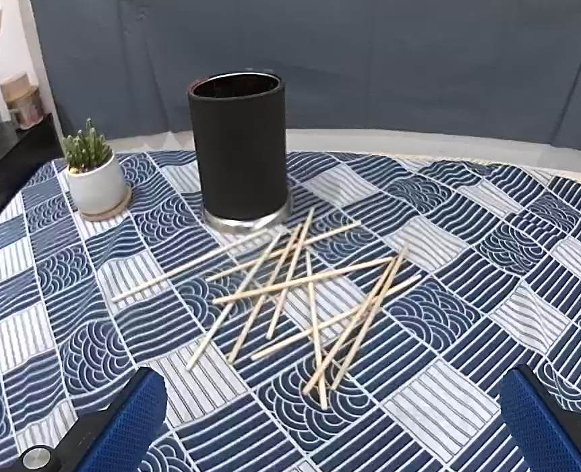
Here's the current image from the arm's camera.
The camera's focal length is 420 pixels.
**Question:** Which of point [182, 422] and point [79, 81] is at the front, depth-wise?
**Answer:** It's point [182, 422].

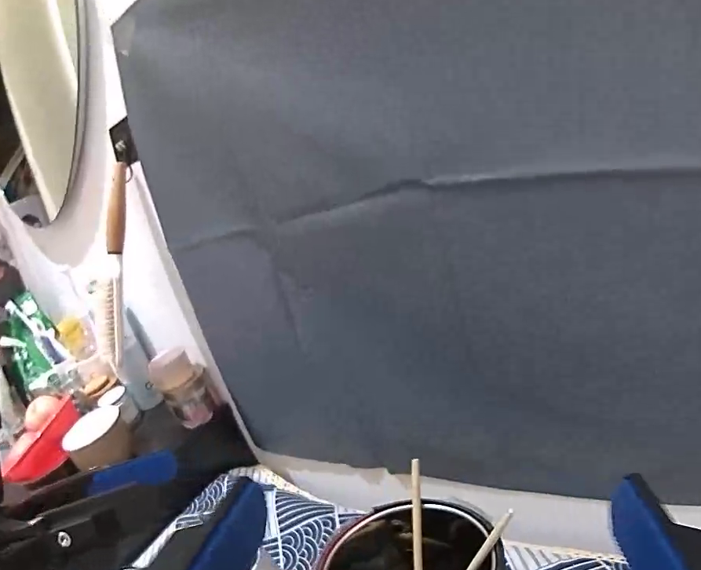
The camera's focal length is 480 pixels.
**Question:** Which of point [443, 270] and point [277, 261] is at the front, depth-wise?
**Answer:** It's point [443, 270].

